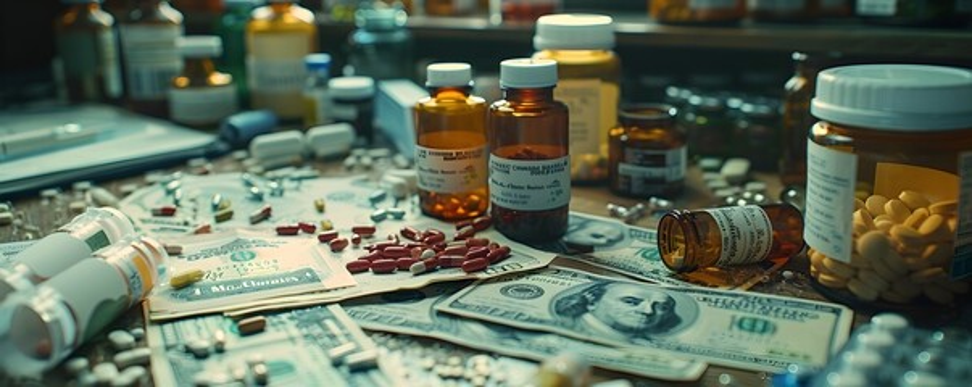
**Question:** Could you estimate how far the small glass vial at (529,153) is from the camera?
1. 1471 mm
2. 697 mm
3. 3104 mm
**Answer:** 2

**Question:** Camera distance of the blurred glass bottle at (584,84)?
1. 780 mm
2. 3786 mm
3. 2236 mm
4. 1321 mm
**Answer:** 1

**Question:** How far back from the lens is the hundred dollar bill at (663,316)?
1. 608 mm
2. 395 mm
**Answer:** 1

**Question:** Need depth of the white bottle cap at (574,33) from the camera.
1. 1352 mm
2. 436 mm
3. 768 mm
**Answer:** 3

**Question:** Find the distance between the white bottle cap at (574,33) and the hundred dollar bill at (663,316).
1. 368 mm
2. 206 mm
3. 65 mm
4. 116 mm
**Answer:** 2

